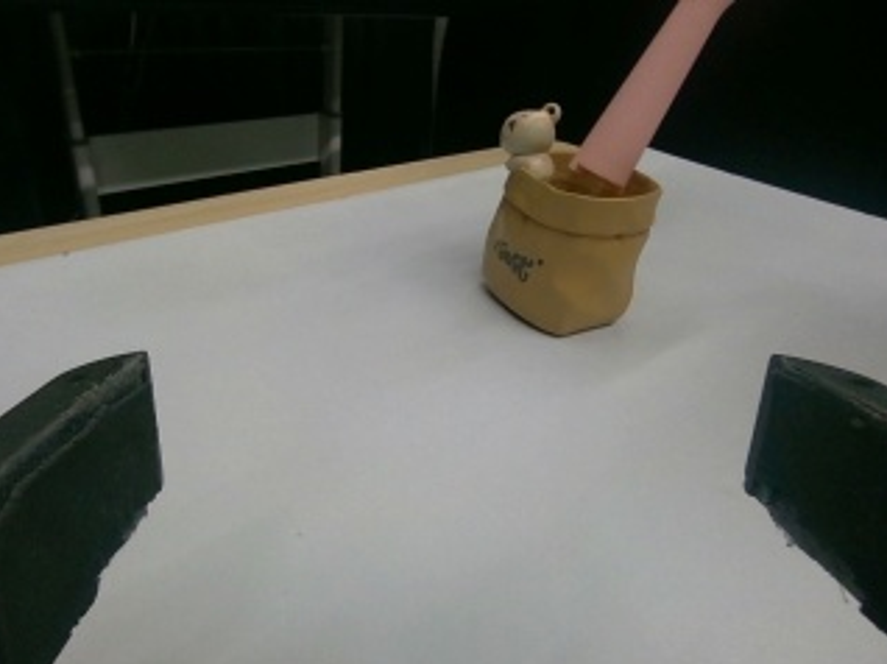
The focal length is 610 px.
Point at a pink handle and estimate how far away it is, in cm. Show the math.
Location: (617, 140)
Endpoints: (632, 72), (672, 97)
Apparent size = √((672 - 632)² + (97 - 72)²) = 47 px
True size ≈ 2.3 cm
Distance = focal length × true size / apparent size = 610 × 2.3 / 47 = 29.9 cm
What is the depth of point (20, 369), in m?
0.263
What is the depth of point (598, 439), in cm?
25.6
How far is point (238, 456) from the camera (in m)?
0.231
